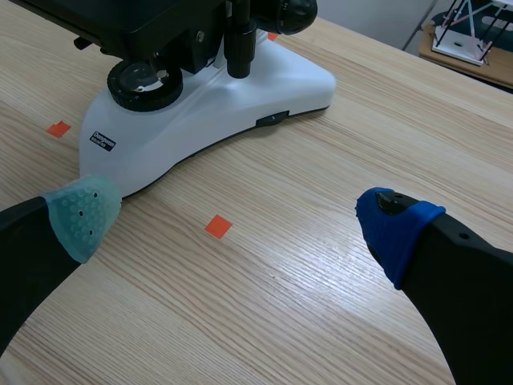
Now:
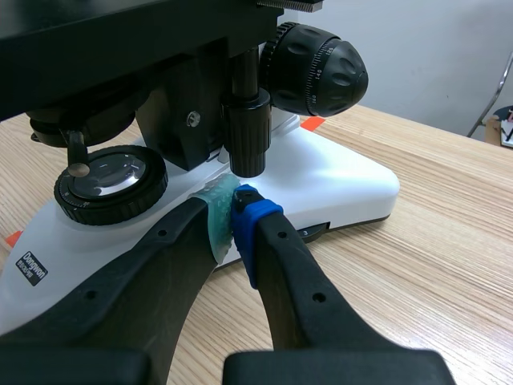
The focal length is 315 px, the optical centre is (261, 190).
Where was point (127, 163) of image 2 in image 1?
[153, 68]
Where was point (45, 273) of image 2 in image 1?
[114, 144]
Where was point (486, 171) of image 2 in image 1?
[399, 74]
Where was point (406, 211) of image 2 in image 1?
[341, 103]
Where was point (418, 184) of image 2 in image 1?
[351, 84]
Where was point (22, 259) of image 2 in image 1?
[93, 136]
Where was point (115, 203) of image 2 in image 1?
[156, 96]
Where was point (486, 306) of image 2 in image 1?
[381, 160]
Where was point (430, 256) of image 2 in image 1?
[353, 132]
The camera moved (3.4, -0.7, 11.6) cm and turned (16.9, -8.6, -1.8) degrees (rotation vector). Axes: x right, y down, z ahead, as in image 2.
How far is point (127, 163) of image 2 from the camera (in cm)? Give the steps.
Match in image 1: (153, 68)
Lens distortion: small
Without the rotation = (153, 68) rotated by (-16.9, 8.6, 1.8) degrees = (211, 167)
Shift in x = 211 - 127 = 84 px
Pixels from centre = 211 - 261 = -50 px
Depth = (focal length × move right - pixels from centre × move ahead) / shift = (315 × 3.4 - (-50) × 11.6) / 84 = (1071 - (-580)) / 84 = 1651 / 84 = 19.7 cm
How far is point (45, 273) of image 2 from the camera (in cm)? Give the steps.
Match in image 1: (114, 144)
Lens distortion: small
Without the rotation = (114, 144) rotated by (-16.9, 8.6, 1.8) degrees = (169, 234)
Shift in x = 169 - 45 = 124 px
Pixels from centre = 169 - 261 = -92 px
Depth = (focal length × move right - pixels from centre × move ahead) / shift = (315 × 3.4 - (-92) × 11.6) / 124 = (1071 - (-1067.2)) / 124 = 2138.2 / 124 = 17.2 cm
